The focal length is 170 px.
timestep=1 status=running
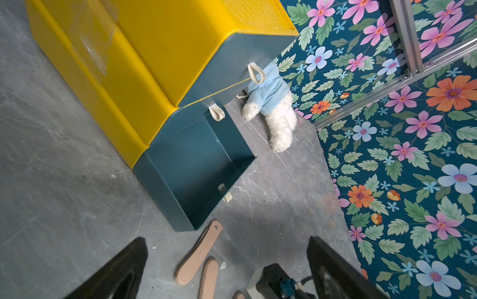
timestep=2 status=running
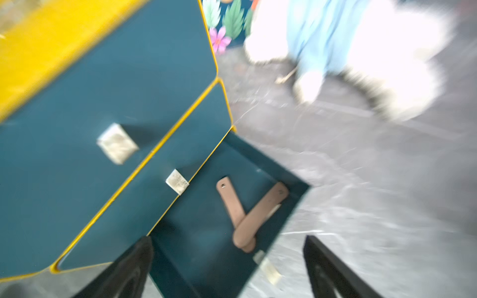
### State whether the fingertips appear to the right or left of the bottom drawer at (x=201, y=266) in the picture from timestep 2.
right

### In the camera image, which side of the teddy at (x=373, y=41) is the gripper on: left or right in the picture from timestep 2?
left

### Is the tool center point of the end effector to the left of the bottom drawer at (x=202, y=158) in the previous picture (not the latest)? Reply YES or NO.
NO

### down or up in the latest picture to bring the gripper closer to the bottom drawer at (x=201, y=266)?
down

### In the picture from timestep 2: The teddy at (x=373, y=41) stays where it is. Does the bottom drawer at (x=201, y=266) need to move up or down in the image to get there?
up

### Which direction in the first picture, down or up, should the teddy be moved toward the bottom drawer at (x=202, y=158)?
down

